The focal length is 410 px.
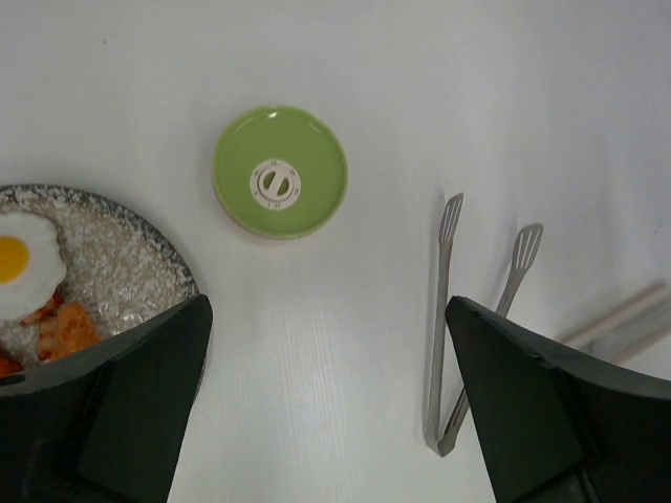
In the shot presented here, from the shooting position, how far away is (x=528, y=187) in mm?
494

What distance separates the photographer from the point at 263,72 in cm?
42.1

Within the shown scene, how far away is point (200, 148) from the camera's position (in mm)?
396

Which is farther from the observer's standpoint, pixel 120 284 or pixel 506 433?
pixel 120 284

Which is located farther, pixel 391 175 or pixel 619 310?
pixel 619 310

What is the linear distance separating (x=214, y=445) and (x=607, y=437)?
373mm

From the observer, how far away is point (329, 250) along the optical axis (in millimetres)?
419

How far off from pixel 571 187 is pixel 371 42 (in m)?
0.305

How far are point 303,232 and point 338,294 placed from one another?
0.332ft

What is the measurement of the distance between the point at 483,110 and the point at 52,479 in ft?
1.713

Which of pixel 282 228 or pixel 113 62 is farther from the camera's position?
pixel 113 62

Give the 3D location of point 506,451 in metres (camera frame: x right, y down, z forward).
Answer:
(0.043, 0.050, 0.102)

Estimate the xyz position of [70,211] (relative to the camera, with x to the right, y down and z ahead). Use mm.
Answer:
(-230, -38, 349)

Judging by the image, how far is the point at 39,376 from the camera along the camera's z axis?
0.076m

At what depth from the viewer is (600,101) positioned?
0.541 m

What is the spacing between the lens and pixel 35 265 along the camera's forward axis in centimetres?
32.3

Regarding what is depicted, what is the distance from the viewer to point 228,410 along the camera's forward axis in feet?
1.237
